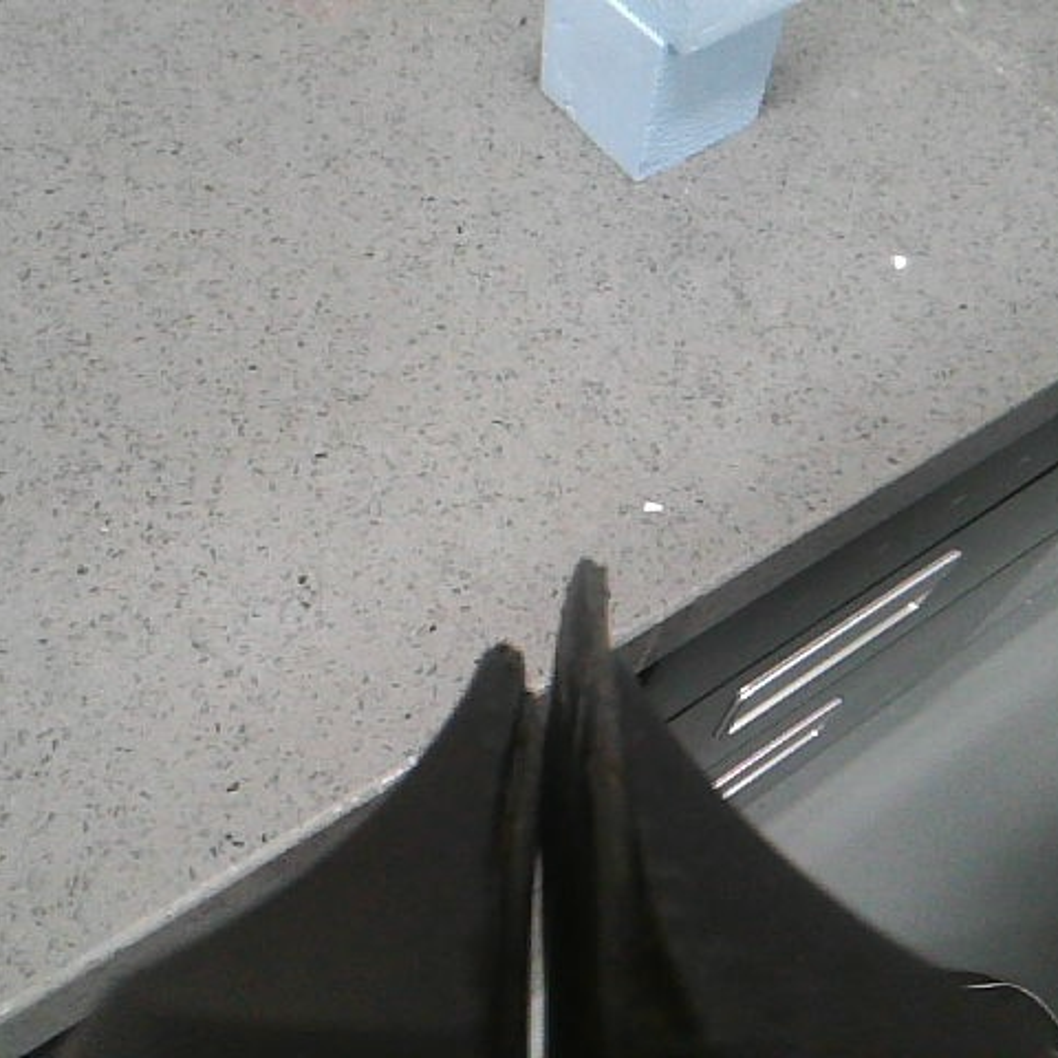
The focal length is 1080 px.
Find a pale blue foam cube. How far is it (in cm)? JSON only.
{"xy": [653, 100], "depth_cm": 36.5}
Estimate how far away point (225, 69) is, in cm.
41.5
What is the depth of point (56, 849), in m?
0.266
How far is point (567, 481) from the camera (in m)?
0.329
